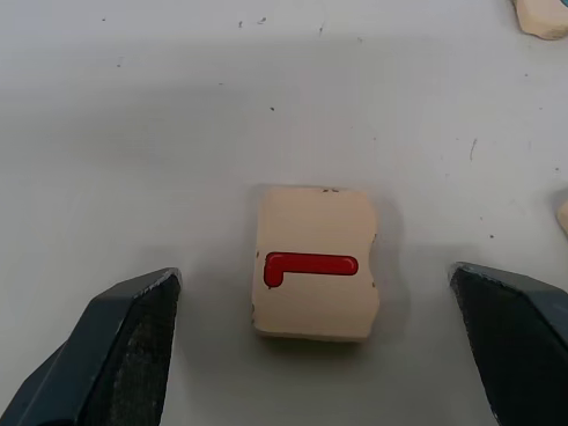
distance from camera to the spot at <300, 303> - 9.5 cm.
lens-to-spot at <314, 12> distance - 14.0 cm.
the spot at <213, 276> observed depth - 10.4 cm.
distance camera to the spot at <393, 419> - 9.0 cm.
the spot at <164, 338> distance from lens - 9.0 cm.
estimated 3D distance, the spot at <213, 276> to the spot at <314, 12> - 8.7 cm.
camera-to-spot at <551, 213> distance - 11.0 cm.
